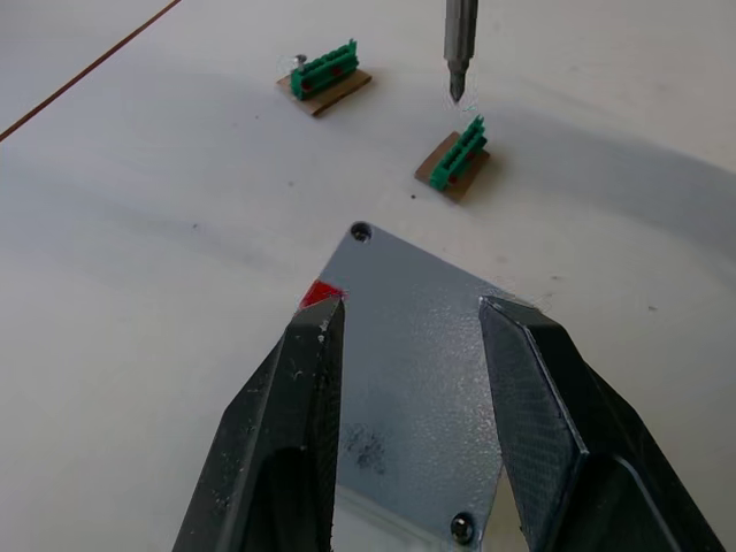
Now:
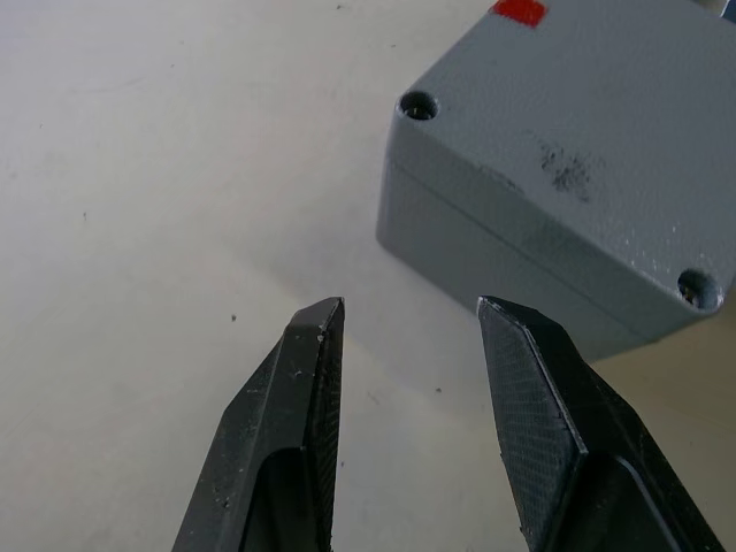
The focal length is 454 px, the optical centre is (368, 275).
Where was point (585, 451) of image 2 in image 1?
on the gripper
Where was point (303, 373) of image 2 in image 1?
on the gripper
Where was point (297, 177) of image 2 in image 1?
[170, 407]
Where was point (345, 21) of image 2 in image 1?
[202, 237]
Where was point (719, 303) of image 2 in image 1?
[477, 538]
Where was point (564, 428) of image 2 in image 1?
on the gripper
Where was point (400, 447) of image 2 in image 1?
out of view
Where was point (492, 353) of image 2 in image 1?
on the gripper
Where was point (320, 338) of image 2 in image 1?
on the gripper
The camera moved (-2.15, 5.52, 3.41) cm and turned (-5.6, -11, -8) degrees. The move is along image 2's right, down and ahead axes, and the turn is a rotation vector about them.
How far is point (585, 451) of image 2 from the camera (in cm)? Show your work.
Same point in image 1: it moves with the camera, so can't triangulate
Depth by eye ~ 5.7 cm
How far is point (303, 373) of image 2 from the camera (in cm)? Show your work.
Same point in image 1: it moves with the camera, so can't triangulate
Depth by eye ~ 6.7 cm
